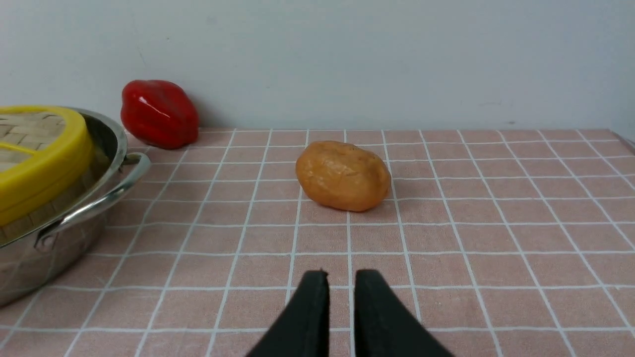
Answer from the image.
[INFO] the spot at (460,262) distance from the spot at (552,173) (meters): 0.176
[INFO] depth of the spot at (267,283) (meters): 0.325
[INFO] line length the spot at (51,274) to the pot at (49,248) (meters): 0.037
